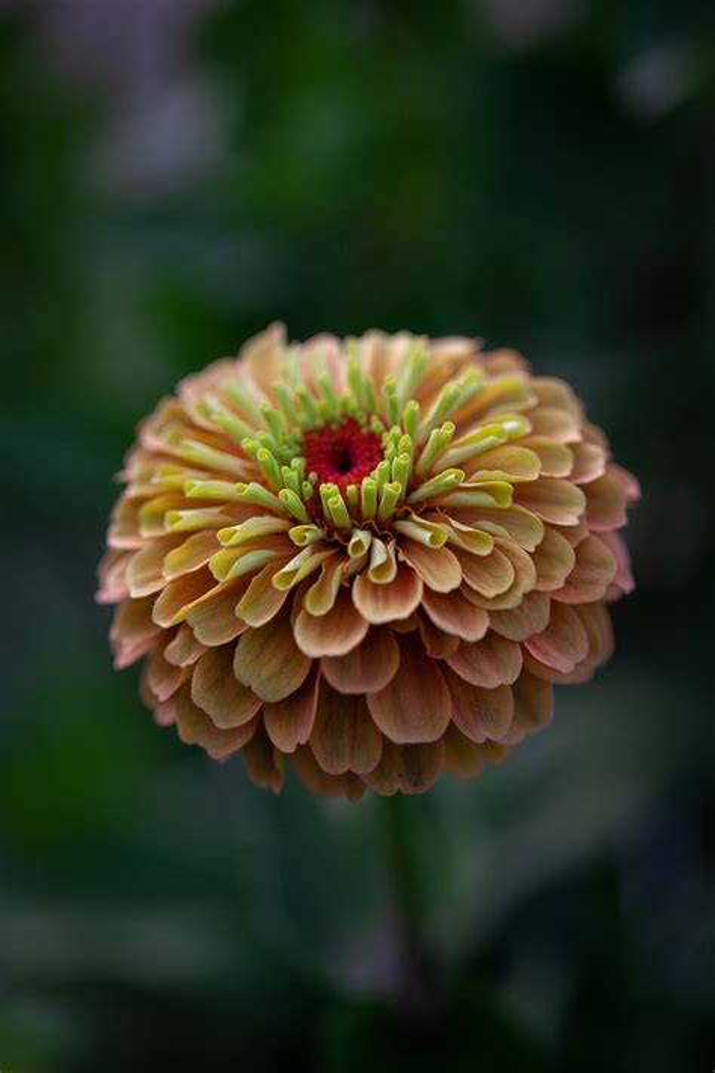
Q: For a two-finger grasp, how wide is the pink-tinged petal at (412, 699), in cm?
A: 1.0
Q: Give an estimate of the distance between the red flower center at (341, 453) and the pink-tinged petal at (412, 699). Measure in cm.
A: 3.9
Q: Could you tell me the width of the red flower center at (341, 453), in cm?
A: 1.1
